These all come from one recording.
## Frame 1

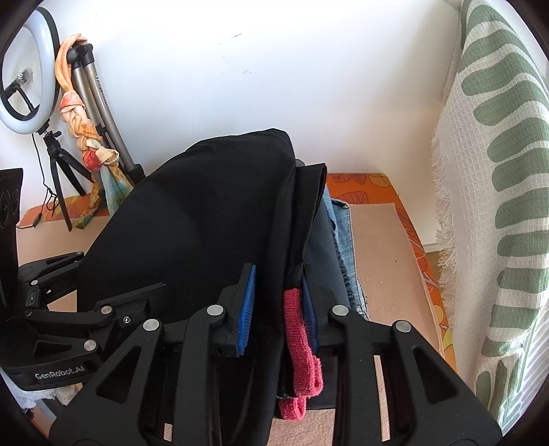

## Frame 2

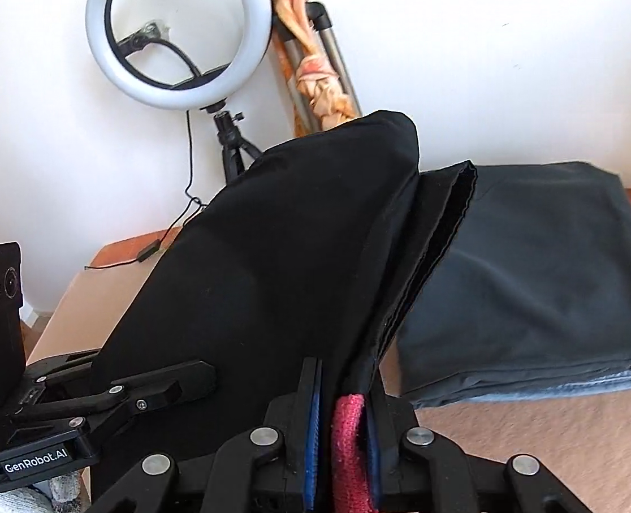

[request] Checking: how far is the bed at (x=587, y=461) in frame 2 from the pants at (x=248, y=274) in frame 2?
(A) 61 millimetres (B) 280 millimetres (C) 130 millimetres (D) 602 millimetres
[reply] B
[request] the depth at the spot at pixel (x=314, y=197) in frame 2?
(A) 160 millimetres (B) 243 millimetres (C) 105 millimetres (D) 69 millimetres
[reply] A
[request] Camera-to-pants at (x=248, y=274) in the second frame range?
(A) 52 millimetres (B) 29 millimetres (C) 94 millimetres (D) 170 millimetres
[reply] D
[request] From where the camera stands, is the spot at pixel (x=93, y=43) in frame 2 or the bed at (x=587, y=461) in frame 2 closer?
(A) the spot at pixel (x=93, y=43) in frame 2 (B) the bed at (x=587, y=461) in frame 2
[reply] B
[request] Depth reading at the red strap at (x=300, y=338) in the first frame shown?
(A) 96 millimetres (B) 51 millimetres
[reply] A
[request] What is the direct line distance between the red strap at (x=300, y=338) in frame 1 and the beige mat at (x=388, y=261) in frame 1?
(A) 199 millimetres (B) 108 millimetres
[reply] A
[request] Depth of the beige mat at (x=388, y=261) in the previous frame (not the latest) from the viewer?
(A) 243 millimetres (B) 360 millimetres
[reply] A
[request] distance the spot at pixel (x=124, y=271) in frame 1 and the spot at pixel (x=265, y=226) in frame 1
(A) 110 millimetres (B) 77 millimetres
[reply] A
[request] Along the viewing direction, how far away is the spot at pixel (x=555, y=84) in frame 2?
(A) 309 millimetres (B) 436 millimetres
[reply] A
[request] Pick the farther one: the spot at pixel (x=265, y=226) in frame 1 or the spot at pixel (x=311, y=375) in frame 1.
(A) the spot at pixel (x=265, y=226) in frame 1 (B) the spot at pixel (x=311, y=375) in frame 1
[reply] A
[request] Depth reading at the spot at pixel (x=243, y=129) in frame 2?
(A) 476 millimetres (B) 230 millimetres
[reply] A
